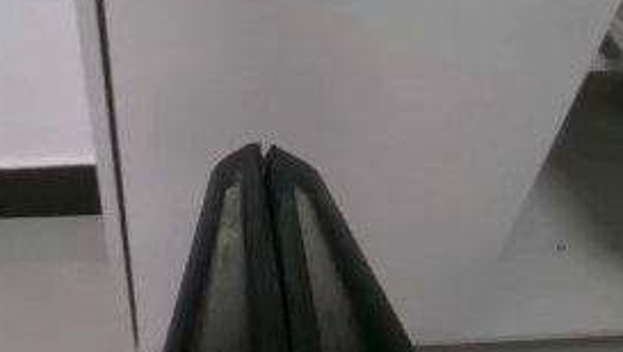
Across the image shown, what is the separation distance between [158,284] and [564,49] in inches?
8.21

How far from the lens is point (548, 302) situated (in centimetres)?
48.1

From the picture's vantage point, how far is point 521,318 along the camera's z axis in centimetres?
47.0

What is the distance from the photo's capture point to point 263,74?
0.918ft

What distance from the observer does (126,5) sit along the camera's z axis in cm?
24.7

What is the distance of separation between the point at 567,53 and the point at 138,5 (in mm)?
164

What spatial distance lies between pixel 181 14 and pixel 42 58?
0.285 m

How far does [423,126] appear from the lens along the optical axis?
316 mm

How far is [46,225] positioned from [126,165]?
328 mm

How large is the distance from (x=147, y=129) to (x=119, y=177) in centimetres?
3.0

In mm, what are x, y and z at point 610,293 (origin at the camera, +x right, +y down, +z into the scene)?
(184, 74, 491)

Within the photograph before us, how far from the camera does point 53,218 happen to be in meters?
0.594

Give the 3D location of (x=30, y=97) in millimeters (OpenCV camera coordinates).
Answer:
(-207, -58, 520)

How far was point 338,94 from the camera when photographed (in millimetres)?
294

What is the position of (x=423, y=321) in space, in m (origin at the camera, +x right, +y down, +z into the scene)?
(0.060, 0.082, 0.427)

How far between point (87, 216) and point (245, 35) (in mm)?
386

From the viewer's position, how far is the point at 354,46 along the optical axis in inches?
10.98

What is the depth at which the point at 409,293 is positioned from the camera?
1.321 ft
